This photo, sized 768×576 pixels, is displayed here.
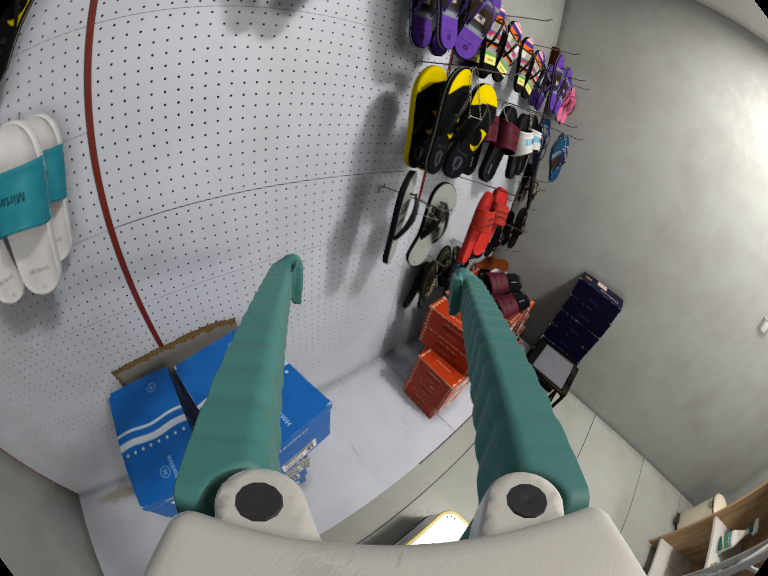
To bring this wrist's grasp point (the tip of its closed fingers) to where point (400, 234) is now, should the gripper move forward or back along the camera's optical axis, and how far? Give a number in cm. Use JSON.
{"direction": "forward", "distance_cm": 37.9}

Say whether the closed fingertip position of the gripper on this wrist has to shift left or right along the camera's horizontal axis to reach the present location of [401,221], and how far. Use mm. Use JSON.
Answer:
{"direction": "right", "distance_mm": 52}

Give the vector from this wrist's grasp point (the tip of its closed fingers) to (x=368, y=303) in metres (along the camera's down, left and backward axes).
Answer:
(0.068, 0.054, -0.825)

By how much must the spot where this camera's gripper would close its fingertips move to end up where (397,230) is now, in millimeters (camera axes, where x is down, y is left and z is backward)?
(-138, -42, -396)

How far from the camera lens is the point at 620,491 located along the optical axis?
0.987 metres

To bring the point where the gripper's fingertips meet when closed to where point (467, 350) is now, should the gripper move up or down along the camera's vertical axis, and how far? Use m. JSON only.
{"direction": "down", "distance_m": 0.046}

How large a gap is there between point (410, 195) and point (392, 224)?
0.302 feet

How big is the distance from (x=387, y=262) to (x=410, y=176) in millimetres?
233

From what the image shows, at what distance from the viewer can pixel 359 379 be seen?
1.364 m

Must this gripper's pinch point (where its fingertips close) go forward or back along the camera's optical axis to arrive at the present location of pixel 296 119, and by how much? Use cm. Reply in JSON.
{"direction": "forward", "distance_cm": 21.4}

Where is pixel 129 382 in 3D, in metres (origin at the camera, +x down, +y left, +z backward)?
(0.267, 0.718, -0.537)

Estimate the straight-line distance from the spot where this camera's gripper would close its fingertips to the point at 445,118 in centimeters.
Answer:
44.8

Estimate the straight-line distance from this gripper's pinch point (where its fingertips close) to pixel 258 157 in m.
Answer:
0.431

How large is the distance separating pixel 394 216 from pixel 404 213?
0.057 metres

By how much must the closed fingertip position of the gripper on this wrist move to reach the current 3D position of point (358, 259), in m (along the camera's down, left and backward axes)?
(-0.089, 0.077, -0.630)

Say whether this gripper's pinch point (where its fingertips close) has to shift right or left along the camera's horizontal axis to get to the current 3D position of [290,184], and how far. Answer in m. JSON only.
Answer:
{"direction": "left", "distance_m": 0.212}

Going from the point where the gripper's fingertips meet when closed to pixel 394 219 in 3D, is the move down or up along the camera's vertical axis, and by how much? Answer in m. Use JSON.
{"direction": "up", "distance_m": 0.156}

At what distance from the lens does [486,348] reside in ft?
0.417

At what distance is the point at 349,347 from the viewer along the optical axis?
4.043 ft

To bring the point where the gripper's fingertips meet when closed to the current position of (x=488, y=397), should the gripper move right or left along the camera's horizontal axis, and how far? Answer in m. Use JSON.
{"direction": "right", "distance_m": 0.048}
